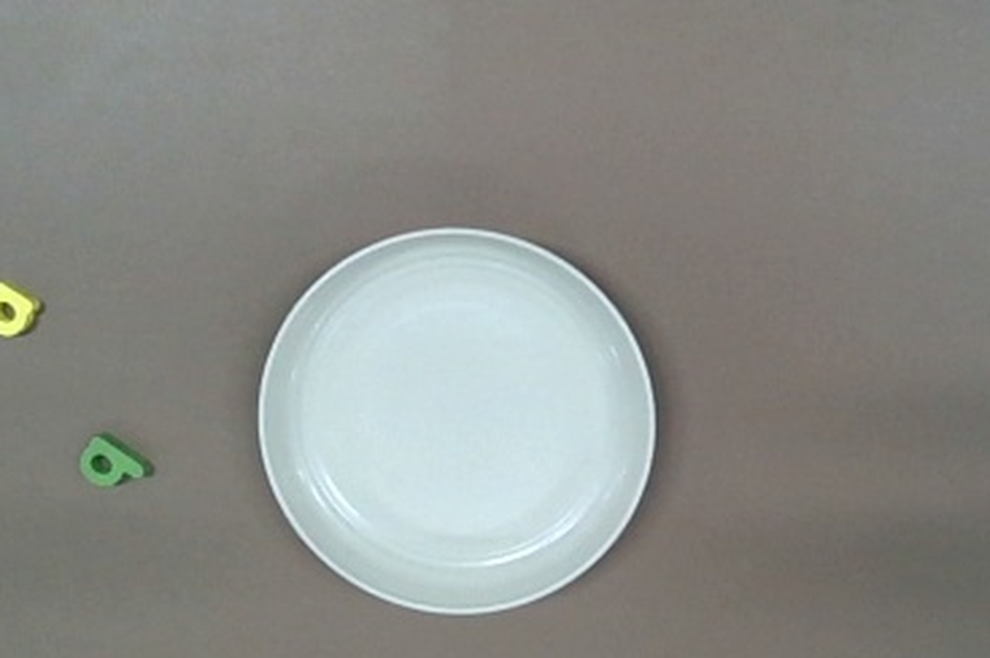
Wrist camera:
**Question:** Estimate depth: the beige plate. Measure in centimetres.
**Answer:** 54.1

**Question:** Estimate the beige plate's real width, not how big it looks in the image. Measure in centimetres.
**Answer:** 19.9

